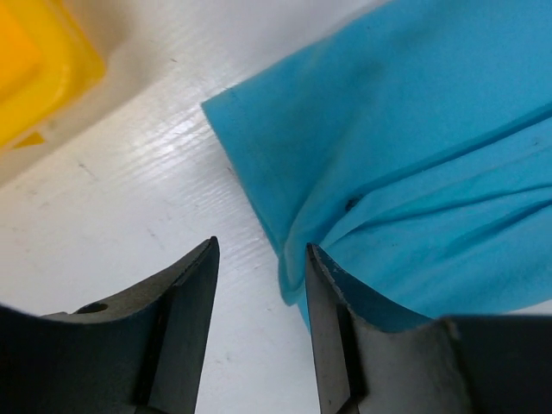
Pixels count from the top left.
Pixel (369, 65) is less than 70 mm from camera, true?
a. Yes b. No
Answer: b.
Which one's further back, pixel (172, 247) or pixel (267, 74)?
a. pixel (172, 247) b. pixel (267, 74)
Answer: a.
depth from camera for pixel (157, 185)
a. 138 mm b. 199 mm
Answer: b.
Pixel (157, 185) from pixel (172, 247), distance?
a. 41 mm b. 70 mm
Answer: a.
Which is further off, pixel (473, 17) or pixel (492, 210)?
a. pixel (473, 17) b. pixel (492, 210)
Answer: b.
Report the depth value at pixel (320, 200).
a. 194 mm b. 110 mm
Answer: a.
